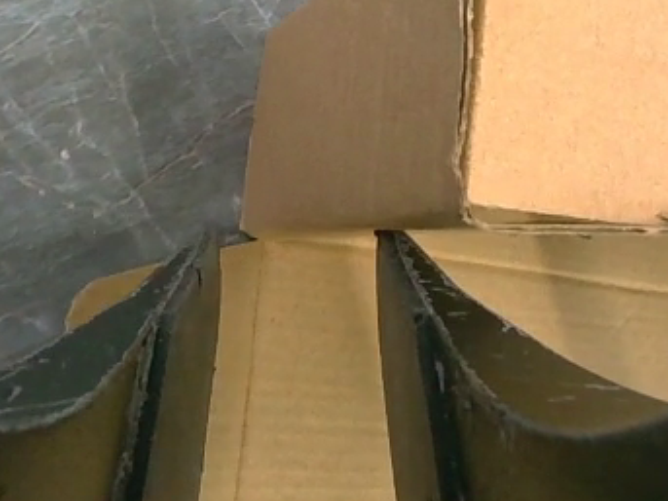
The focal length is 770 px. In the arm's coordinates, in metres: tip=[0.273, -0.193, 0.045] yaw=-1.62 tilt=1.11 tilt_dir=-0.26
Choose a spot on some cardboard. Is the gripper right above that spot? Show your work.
Cardboard: pixel (536, 63)
Going straight down, the gripper lands at: (242, 263)
Error right in the image ≈ 0.019 m
Error up in the image ≈ 0.025 m
Image right, in the arm's axes = (cos(yaw), sin(yaw)) = (cos(-1.62), sin(-1.62)) = (-0.049, -0.999)
Image up, in the arm's axes = (-sin(yaw), cos(yaw)) = (0.999, -0.049)
Move = error right · image right + error up · image up = 0.019 · (-0.049, -0.999) + 0.025 · (0.999, -0.049) = (0.024, -0.020) m
Target = tip + move = (0.273, -0.193) + (0.024, -0.020) = (0.297, -0.213) m
Length of the move = √(0.024² + (-0.020)²) = 0.031 m
Lined up (within 0.02 m)? 0.031 ≥ 0.02, so no
